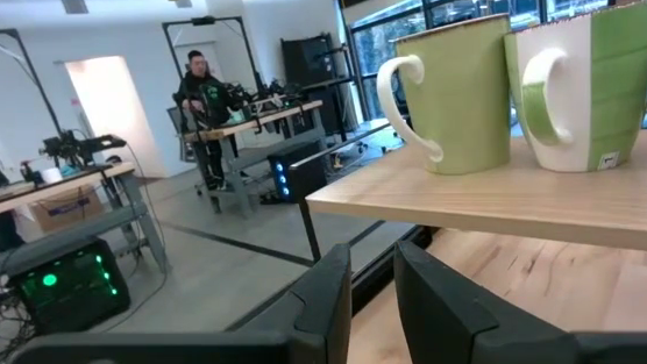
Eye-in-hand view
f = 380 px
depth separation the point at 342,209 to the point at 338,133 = 4.81 m.
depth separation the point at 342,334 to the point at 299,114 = 3.78 m.
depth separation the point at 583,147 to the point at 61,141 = 2.48 m.
